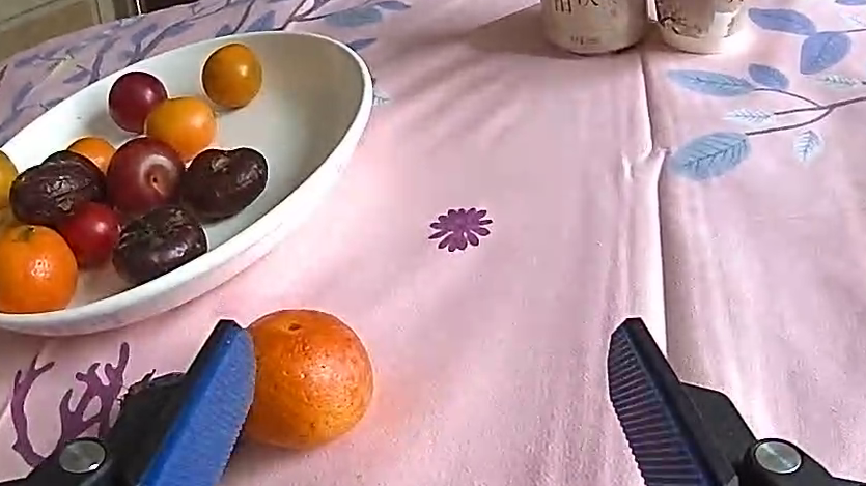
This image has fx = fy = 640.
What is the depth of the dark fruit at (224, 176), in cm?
30.1
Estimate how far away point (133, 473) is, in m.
0.072
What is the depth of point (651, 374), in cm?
9.7
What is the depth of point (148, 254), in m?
0.238
